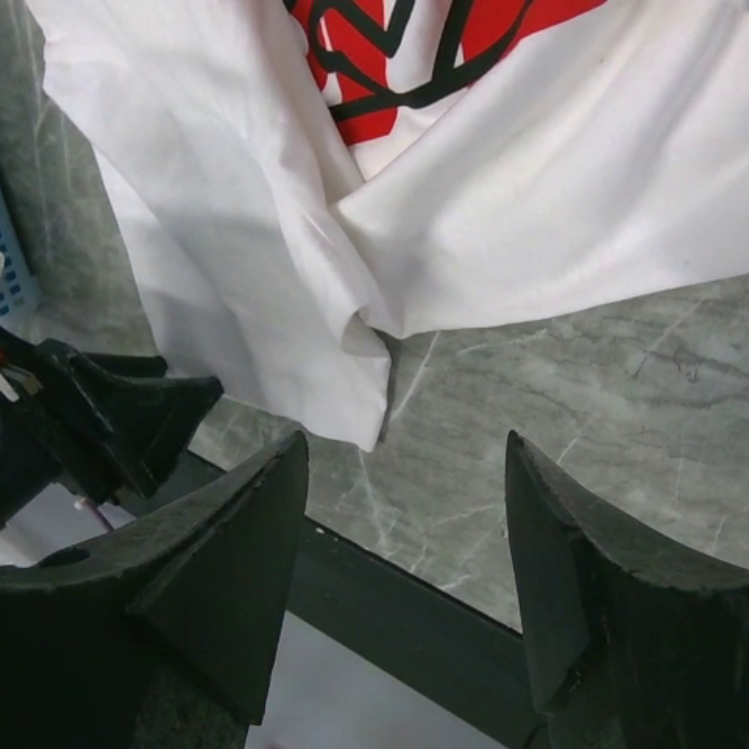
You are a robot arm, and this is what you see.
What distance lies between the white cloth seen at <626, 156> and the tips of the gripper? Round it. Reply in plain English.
Straight-line range from the fingertips to the white cloth seen at <626, 156>: 11 cm.
